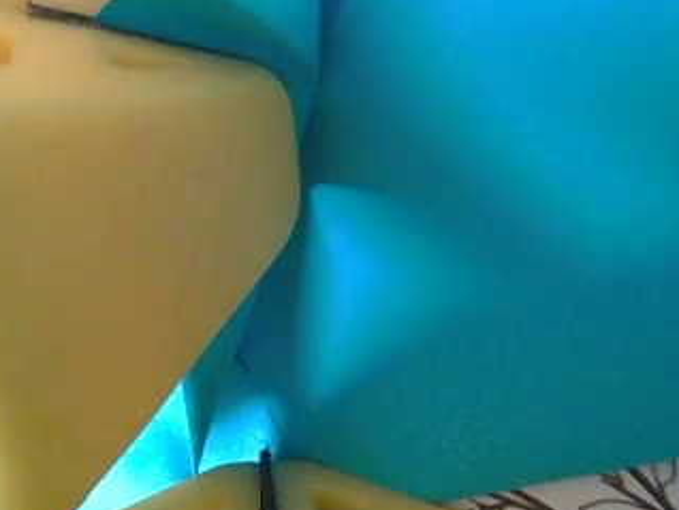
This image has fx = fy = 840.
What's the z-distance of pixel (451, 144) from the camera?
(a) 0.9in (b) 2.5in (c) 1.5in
(b) 2.5in
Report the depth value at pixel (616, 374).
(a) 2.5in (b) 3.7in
(a) 2.5in
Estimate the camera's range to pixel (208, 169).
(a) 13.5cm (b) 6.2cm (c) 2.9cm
(b) 6.2cm
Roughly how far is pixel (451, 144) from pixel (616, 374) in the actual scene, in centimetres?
2.1cm
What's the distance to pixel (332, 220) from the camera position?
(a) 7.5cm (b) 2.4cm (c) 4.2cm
(a) 7.5cm
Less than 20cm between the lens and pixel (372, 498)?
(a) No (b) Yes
(b) Yes
